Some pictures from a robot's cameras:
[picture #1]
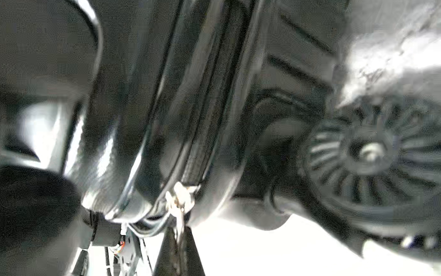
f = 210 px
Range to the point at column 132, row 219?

The point at column 132, row 219 lies at roughly 89 millimeters from the camera.

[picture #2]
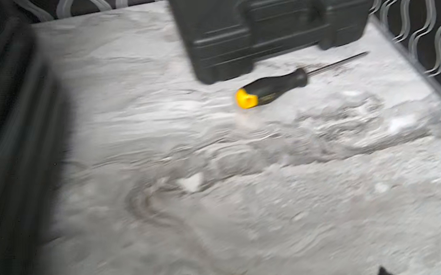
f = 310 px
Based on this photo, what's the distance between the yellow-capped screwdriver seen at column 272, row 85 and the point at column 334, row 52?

Going straight from the yellow-capped screwdriver seen at column 272, row 85 to the point at column 334, row 52 covers 122 millimeters.

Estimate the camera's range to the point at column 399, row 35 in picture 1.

Along the camera's viewing axis, the point at column 399, row 35 in picture 1 is 130 millimeters out.

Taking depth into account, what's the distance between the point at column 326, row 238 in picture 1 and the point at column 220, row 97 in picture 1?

The segment joining the point at column 326, row 238 in picture 1 and the point at column 220, row 97 in picture 1 has a length of 111 millimeters.

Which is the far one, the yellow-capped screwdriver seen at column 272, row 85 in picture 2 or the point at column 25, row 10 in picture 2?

Depth comparison of the yellow-capped screwdriver seen at column 272, row 85 in picture 2 and the point at column 25, row 10 in picture 2: the farther is the point at column 25, row 10 in picture 2.

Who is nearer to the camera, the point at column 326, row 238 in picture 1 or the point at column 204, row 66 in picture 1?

Between the point at column 326, row 238 in picture 1 and the point at column 204, row 66 in picture 1, the one that comes first in depth is the point at column 204, row 66 in picture 1.

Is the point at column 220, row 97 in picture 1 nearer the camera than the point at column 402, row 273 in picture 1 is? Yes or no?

yes

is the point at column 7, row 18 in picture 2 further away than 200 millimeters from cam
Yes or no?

yes

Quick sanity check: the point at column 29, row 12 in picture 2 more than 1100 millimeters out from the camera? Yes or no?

no

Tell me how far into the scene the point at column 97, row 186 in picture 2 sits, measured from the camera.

The distance from the camera to the point at column 97, row 186 in picture 2 is 323 millimeters.

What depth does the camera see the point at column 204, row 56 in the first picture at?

Seen from the camera, the point at column 204, row 56 in the first picture lies at a depth of 74 millimeters.

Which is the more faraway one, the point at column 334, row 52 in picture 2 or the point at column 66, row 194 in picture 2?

Ranking the point at column 334, row 52 in picture 2 and the point at column 66, row 194 in picture 2 by depth, the farther comes out as the point at column 334, row 52 in picture 2.

